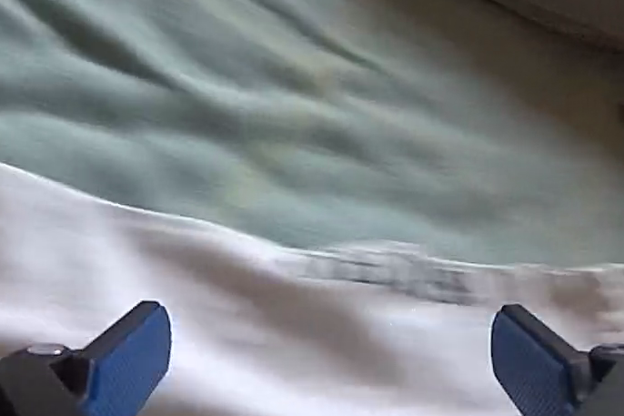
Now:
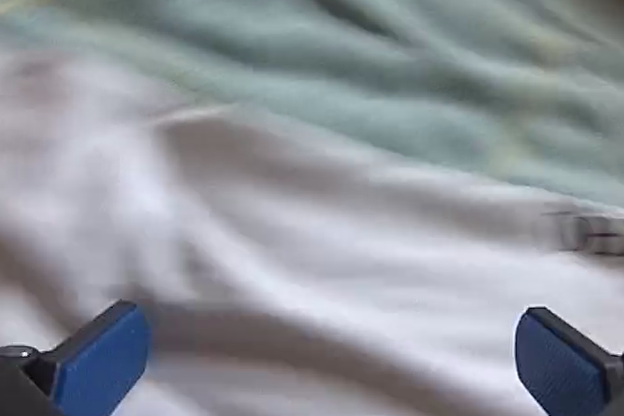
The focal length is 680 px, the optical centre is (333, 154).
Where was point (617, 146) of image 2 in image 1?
[376, 172]
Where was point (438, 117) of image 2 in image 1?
[168, 150]
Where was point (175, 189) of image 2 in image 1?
out of view
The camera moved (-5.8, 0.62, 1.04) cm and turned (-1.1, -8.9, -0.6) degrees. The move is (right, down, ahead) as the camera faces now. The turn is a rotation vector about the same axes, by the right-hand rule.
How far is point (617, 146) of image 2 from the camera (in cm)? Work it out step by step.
Same point in image 1: (376, 172)
Lens distortion: too large to triangulate
Depth by eye ≈ 27.1 cm
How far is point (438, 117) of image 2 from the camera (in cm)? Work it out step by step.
Same point in image 1: (168, 150)
Lens distortion: small
With the camera's turn undone = (168, 150) rotated by (1.1, 8.9, 0.6) degrees = (277, 136)
Shift in x = 277 - 438 = -161 px
Pixels from centre = 277 - 333 = -56 px
Depth = (focal length * move right - pixels from centre * move ahead) / shift = (680 * (-5.8) - (-56) * 1.04) / (-161) = (-3944 - (-58.24)) / (-161) = -3885.76 / (-161) = 24.1 cm
